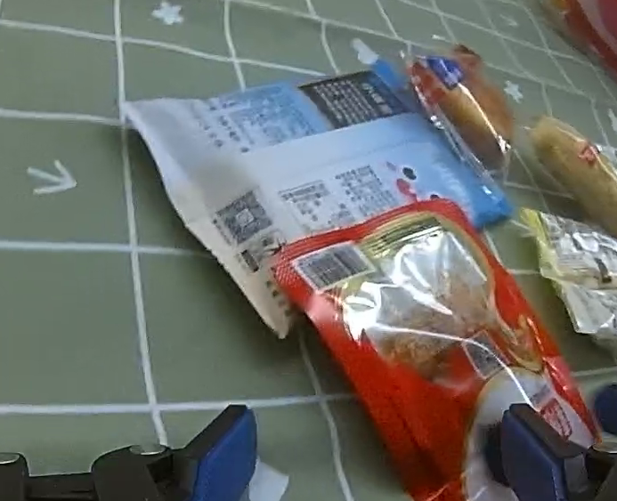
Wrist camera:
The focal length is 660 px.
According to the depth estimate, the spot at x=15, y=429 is 14 cm from the camera.
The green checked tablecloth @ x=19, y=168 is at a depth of 19 cm.
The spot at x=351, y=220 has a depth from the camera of 22 cm.
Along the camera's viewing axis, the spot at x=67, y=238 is 18 cm out.
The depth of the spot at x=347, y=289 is 18 cm.
